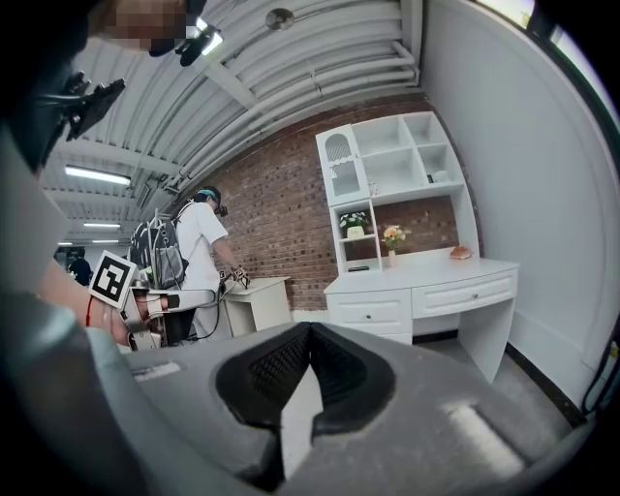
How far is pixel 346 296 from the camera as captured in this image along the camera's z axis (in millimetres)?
639

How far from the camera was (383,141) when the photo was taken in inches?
41.68

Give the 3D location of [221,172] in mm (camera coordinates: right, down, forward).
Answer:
(-1403, -1197, 1941)

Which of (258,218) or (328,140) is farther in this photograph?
(258,218)

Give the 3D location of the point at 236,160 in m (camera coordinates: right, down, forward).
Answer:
(-1.078, -1.297, 1.816)

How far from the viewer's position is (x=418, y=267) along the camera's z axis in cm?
80.4

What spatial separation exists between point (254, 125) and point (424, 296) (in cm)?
218.9

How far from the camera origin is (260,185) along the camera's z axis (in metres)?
1.64

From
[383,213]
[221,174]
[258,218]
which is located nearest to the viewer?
[383,213]

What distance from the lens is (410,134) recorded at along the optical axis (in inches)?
30.77

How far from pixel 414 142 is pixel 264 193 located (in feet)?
5.00

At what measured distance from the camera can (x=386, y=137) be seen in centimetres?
101.9

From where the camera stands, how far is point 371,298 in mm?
597

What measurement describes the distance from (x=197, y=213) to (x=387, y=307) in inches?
41.52

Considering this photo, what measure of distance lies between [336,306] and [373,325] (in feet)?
0.63

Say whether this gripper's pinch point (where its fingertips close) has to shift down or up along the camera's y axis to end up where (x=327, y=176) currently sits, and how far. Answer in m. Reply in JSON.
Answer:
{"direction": "up", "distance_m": 0.586}

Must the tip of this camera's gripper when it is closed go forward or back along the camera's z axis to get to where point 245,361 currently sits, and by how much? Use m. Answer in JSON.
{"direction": "back", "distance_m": 0.054}

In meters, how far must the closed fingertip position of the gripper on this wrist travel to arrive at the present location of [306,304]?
1.44

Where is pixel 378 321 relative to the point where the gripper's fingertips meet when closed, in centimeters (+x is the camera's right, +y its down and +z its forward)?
(31.4, 27.5, 48.2)

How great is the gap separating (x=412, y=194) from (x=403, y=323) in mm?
854

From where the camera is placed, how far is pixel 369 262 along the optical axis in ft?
3.70

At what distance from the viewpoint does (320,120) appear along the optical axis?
1.36 metres

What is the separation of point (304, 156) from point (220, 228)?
4.005ft

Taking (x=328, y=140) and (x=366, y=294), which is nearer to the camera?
(x=366, y=294)

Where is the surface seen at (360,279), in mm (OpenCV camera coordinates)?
(288, 176, 802)

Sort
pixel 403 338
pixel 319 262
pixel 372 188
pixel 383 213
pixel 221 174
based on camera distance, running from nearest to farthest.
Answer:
pixel 403 338 < pixel 372 188 < pixel 383 213 < pixel 319 262 < pixel 221 174

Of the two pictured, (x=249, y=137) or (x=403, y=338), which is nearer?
(x=403, y=338)
